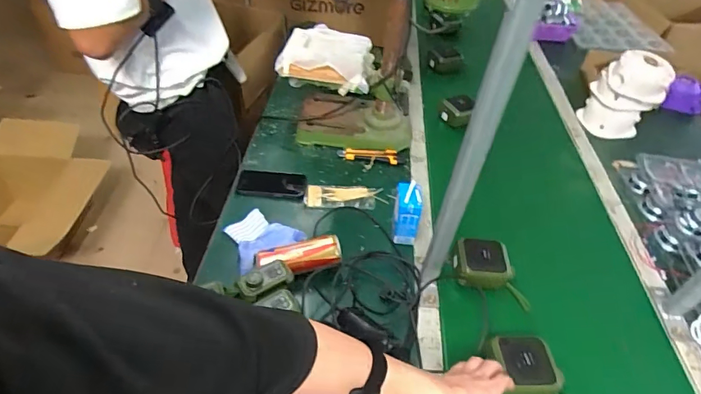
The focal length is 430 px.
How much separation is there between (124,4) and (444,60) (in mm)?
965

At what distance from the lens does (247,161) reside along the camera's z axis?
3.370ft

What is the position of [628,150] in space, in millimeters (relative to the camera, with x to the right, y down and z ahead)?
(769, -130, 1190)

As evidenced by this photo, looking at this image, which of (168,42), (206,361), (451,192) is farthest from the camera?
(168,42)

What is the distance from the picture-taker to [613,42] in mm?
1654

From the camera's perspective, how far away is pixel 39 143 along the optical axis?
1768 mm

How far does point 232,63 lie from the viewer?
1155 mm

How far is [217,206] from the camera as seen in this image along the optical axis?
1.086m

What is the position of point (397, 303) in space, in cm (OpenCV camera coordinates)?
(8.1, 18.5, 74.6)

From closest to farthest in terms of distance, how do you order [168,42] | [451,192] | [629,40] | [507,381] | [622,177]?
[507,381], [451,192], [168,42], [622,177], [629,40]

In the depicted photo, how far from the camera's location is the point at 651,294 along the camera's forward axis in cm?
81.0

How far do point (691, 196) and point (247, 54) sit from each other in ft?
3.735

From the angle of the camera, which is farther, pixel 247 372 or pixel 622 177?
pixel 622 177

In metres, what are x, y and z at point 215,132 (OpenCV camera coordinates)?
(-0.329, -0.159, 1.053)

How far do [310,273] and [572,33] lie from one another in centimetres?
138.4

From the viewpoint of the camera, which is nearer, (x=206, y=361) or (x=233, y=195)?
(x=206, y=361)

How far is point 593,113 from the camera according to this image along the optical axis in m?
1.187

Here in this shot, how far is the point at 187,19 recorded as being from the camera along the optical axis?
919 mm

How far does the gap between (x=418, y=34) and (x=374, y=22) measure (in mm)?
267

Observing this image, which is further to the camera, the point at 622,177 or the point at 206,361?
the point at 622,177

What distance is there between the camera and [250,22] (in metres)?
1.481

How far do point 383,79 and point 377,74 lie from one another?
24 millimetres

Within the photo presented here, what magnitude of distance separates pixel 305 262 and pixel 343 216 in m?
0.178
